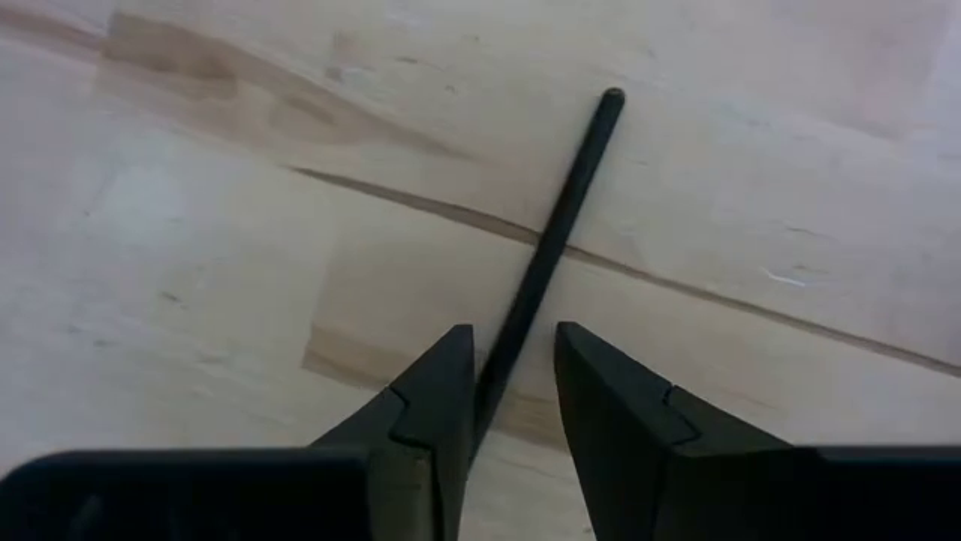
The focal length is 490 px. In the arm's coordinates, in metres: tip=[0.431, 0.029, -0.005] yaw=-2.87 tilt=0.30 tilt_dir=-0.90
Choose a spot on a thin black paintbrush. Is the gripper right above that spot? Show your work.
Thin black paintbrush: at (548, 247)
Going straight down, the gripper lands at: (525, 353)
Gap right in the picture ≈ 0.005 m
Gap up in the picture ≈ 0.023 m
Picture right, in the arm's axes = (cos(yaw), sin(yaw)) = (cos(-2.87), sin(-2.87)) = (-0.963, -0.268)
Picture up, in the arm's axes = (-sin(yaw), cos(yaw)) = (0.268, -0.963)
Move = gap right * picture right + gap up * picture up = 0.005 * (-0.963, -0.268) + 0.023 * (0.268, -0.963) = (0.001, -0.023) m
Target = tip + move = (0.431, 0.029) + (0.001, -0.023) = (0.432, 0.006) m
Distance to move = sqrt(0.001^2 + (-0.023)^2) = 0.023 m
Lined up (within 0.02 m)? 0.023 >= 0.02, so no
